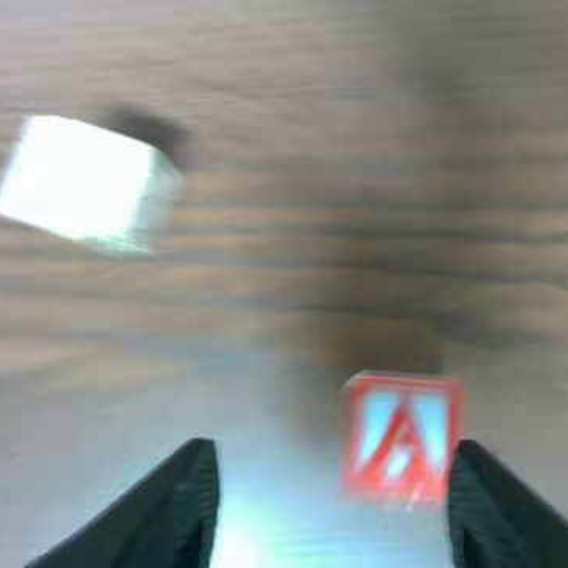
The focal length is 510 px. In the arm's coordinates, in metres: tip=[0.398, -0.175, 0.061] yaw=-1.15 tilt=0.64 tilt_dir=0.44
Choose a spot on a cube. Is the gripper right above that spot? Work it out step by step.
Cube: at (401, 437)
Where the gripper would land: (329, 428)
Error right in the image ~ 0.020 m
Error up in the image ~ 0.000 m
Image right, in the arm's axes = (cos(yaw), sin(yaw)) = (cos(-1.15), sin(-1.15)) = (0.408, -0.913)
Image up, in the arm's axes = (-sin(yaw), cos(yaw)) = (0.913, 0.408)
Move = error right * image right + error up * image up = 0.020 * (0.408, -0.913) + 0.000 * (0.913, 0.408) = (0.008, -0.018) m
New position = tip + move = (0.398, -0.175) + (0.008, -0.018) = (0.406, -0.193) m
Length of the move = sqrt(0.008**2 + (-0.018)**2) = 0.01970 m
Lined up (within 0.02 m)? 0.01970 < 0.02, so yes
